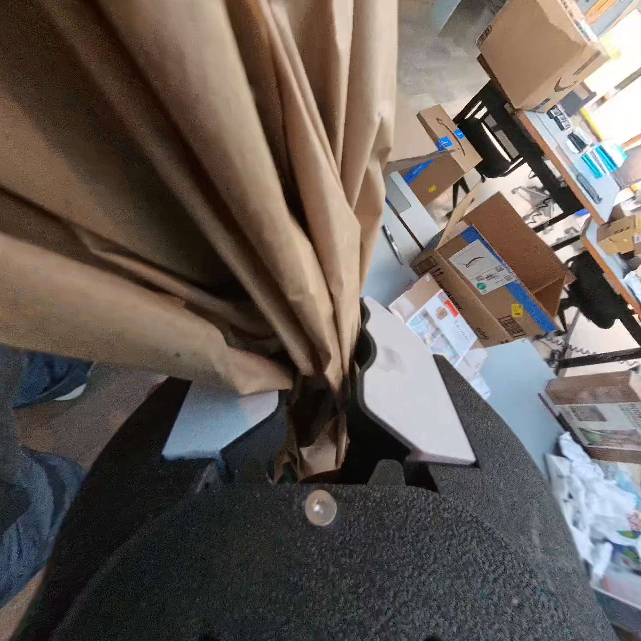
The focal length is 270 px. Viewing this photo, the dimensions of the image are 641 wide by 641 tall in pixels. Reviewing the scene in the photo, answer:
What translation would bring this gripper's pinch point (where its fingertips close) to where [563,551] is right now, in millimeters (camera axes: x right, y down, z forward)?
(44, 50, -96)

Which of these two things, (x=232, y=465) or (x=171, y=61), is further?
(x=232, y=465)

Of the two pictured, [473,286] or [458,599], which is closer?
[458,599]

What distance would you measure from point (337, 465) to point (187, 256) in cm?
10.0

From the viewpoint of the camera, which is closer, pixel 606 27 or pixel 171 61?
pixel 171 61

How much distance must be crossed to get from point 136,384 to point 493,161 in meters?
2.78

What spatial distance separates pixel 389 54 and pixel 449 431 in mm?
99

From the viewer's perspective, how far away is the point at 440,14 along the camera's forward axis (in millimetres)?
3834

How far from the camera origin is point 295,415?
0.352ft

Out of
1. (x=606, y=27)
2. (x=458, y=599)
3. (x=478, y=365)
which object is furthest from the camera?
(x=606, y=27)

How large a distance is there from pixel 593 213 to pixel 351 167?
7.430ft

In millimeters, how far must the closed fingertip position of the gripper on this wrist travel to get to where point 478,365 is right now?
843

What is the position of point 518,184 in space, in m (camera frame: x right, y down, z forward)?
(2.548, -1.754, 3.458)

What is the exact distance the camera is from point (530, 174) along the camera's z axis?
3709 millimetres

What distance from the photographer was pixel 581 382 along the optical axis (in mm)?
967

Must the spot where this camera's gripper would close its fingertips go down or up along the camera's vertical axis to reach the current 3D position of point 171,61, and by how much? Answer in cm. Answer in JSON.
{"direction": "up", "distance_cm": 3.3}

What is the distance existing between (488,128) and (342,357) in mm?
2896

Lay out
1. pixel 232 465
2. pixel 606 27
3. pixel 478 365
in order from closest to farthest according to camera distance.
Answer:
pixel 232 465
pixel 478 365
pixel 606 27

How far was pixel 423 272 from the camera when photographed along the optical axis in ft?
2.98

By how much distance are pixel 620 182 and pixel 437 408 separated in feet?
13.90

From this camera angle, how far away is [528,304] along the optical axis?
2.476ft

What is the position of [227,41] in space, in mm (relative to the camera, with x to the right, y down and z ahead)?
(-16, -47, 45)

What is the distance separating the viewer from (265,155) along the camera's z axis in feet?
0.18

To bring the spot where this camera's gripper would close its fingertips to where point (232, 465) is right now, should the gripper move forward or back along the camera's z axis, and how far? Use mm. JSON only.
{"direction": "back", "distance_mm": 80}

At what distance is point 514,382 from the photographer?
0.98 metres

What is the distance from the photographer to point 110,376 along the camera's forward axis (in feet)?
3.48

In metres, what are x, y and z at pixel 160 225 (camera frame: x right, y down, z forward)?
(-0.037, -0.022, 0.062)
